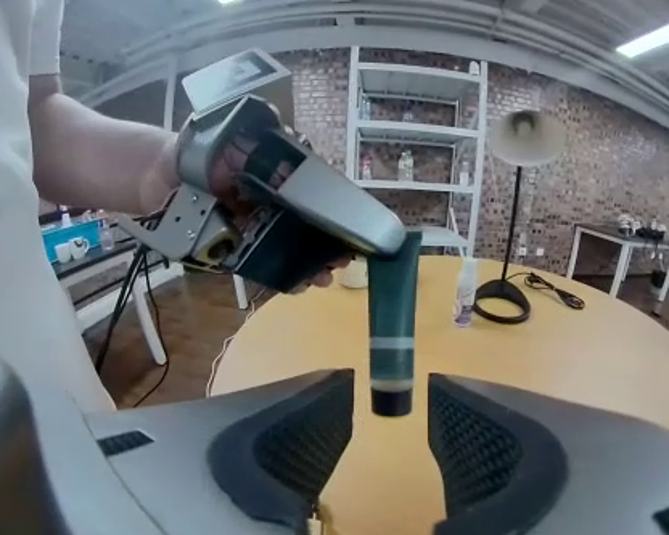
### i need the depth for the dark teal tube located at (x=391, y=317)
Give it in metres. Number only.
0.13

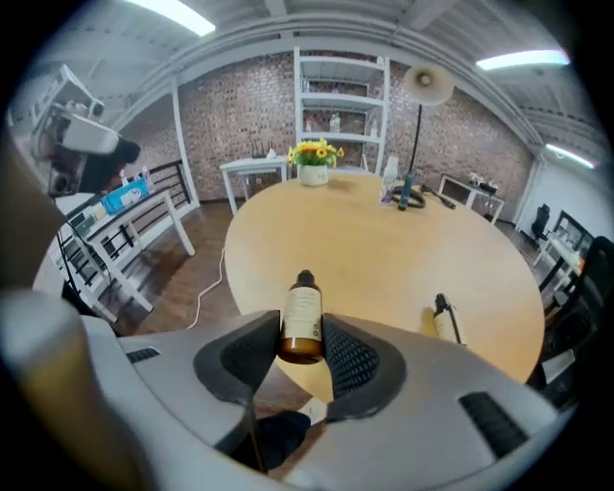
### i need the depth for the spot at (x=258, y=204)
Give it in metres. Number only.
0.43

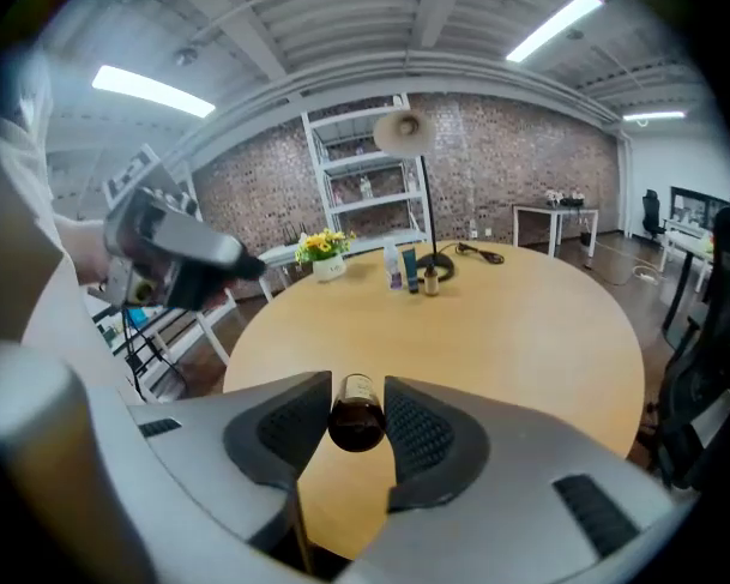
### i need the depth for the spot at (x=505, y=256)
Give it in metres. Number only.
0.54

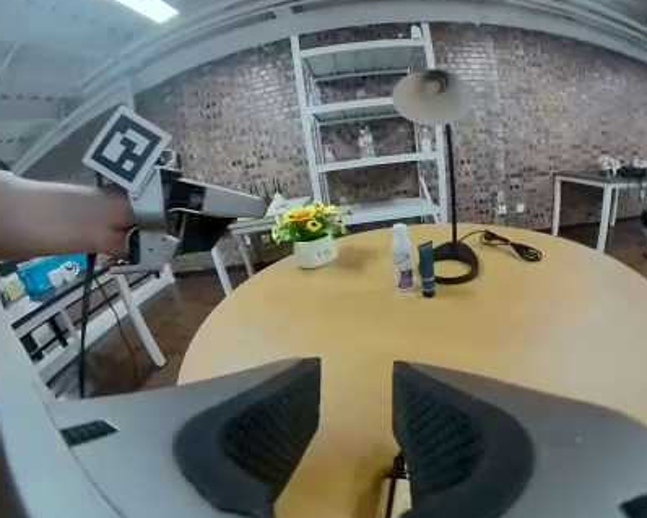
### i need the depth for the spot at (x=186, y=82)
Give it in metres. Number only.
2.21

